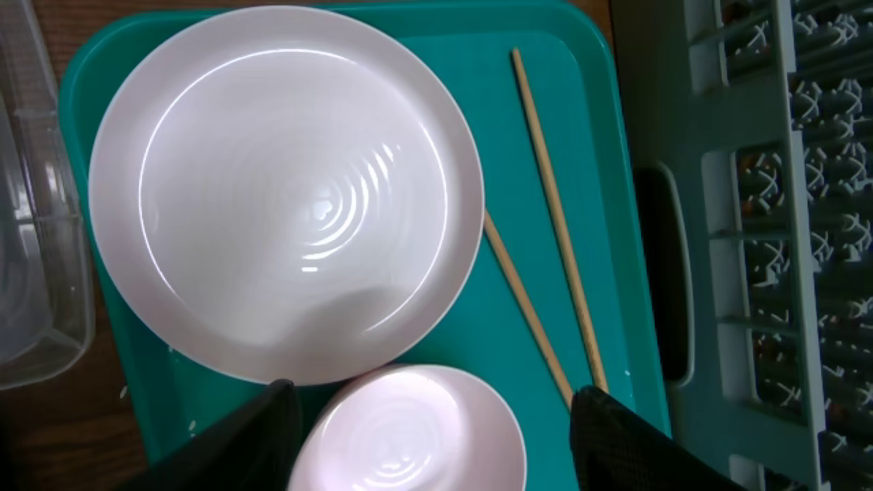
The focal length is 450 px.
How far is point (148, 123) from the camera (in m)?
0.204
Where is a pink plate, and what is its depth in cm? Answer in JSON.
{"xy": [285, 191], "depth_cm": 23.2}
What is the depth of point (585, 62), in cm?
29.1
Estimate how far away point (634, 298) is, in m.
0.304
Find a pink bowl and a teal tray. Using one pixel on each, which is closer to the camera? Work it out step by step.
Pink bowl: at (408, 437), depth ≈ 25.4 cm
Teal tray: at (599, 177), depth ≈ 30.2 cm
Comparison: 25.4 < 30.2
Answer: pink bowl
